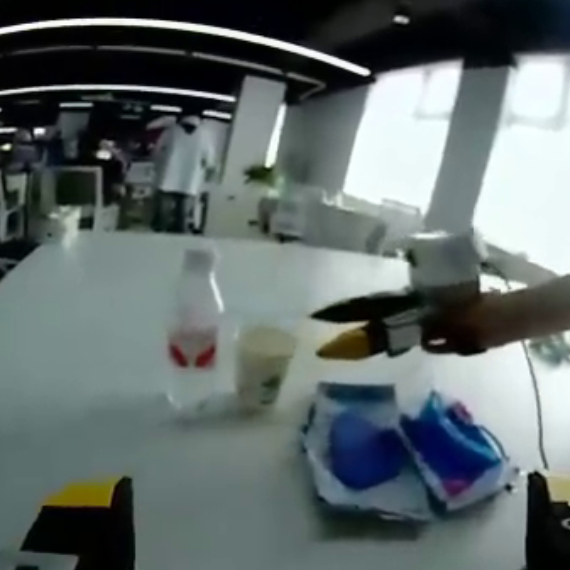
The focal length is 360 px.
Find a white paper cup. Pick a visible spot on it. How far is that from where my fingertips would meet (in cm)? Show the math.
Where the fingertips would meet: at (313, 466), depth ≈ 12.4 cm
White paper cup: at (268, 349), depth ≈ 39.3 cm
Ahead = object depth - fingertip depth = 39.3 - 12.4 = 26.9 cm
Right of the fingertips ≈ -5.5 cm
Down from the fingertips ≈ -2.7 cm
Distance = √(ahead² + right² + down²) = √(26.9² + (-5.5)² + (-2.7)²) = 27.6 cm
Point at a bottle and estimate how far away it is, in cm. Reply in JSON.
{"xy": [200, 306], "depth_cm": 31.8}
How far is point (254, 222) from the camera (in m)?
3.307
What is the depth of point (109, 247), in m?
0.835
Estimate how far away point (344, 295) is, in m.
0.863
